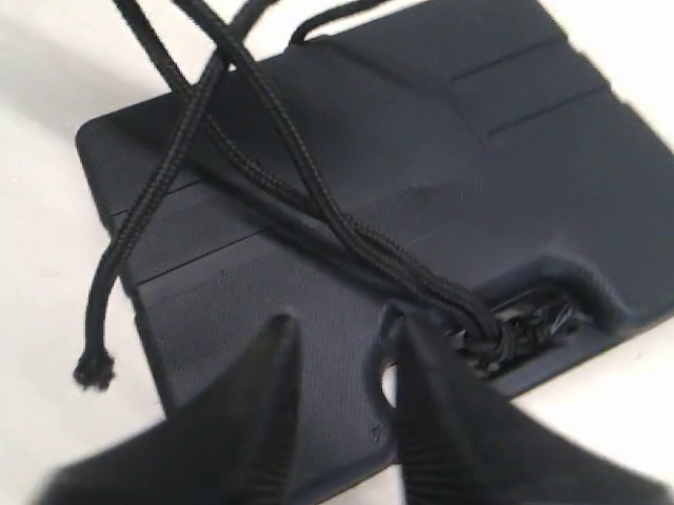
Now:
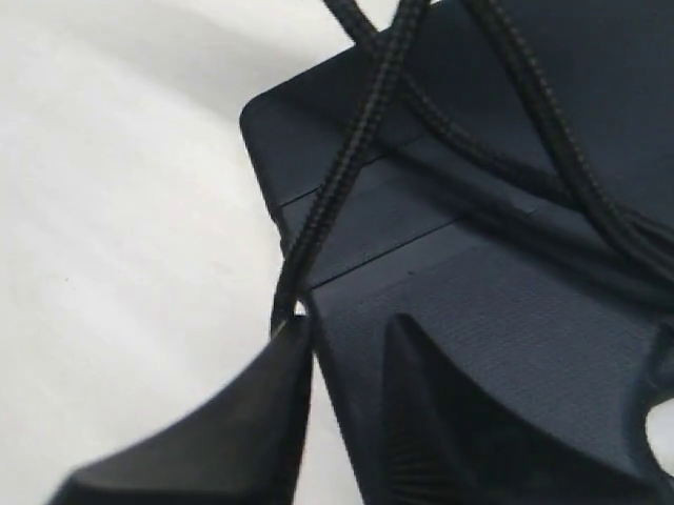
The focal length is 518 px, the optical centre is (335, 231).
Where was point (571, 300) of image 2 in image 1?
[335, 289]
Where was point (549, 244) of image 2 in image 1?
[323, 250]
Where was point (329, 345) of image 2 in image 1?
[151, 328]
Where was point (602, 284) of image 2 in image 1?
[356, 278]
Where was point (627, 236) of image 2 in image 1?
[372, 244]
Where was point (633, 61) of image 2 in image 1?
[384, 124]
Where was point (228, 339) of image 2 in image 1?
[53, 340]
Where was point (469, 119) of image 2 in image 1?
[272, 155]
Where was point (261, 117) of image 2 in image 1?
[96, 138]
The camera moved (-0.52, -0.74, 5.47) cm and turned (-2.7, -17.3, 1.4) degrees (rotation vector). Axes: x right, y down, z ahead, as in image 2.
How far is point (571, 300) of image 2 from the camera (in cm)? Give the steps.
Match in image 1: (335, 289)
Lens distortion: small
Corrected for the turn = (335, 289) rotated by (2.7, 17.3, -1.4) degrees = (497, 264)
Shift in x = 497 - 571 = -74 px
Pixels from centre = 497 - 335 = 162 px
Depth = (focal length × move right - pixels from centre × move ahead) / shift = (518 × (-0.52) - 162 × 5.47) / (-74) = (-269.36 - 886.14) / (-74) = -1155.5 / (-74) = 15.6 cm
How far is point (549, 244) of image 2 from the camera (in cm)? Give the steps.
Match in image 1: (323, 250)
Lens distortion: small
Corrected for the turn = (323, 250) rotated by (2.7, 17.3, -1.4) degrees = (483, 224)
Shift in x = 483 - 549 = -66 px
Pixels from centre = 483 - 335 = 148 px
Depth = (focal length × move right - pixels from centre × move ahead) / shift = (518 × (-0.52) - 148 × 5.47) / (-66) = (-269.36 - 809.56) / (-66) = -1078.92 / (-66) = 16.3 cm
